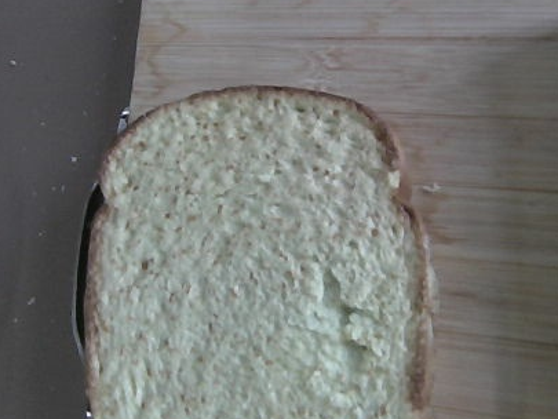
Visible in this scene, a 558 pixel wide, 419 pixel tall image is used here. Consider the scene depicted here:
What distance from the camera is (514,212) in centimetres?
19.2

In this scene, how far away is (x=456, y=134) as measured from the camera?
0.200 meters

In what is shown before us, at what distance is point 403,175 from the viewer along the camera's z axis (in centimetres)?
18.9

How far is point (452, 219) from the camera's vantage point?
0.649 ft

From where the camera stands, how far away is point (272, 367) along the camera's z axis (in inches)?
7.52

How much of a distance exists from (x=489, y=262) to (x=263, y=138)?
0.080 m

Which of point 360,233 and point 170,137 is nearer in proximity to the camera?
point 360,233

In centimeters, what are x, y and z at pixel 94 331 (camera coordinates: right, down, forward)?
(-5.8, 3.9, 20.9)

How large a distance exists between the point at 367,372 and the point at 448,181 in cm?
6.5

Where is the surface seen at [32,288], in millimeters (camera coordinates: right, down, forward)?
(-98, 32, 264)

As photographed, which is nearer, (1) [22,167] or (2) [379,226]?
(2) [379,226]

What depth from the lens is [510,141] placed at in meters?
0.194

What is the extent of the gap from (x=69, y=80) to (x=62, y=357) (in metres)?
0.111

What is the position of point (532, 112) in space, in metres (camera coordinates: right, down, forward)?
(0.079, -0.030, 0.193)

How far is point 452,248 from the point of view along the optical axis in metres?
0.197

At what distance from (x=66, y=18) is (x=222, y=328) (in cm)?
15.5

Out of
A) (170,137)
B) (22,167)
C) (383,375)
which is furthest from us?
(22,167)

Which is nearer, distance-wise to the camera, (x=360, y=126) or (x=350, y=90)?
(x=360, y=126)

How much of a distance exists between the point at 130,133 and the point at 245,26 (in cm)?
5.6

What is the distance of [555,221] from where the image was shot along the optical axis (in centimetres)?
18.8

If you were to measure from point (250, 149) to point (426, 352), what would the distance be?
0.267 ft

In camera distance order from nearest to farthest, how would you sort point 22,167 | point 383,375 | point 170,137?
point 383,375, point 170,137, point 22,167

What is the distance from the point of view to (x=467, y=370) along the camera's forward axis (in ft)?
0.634
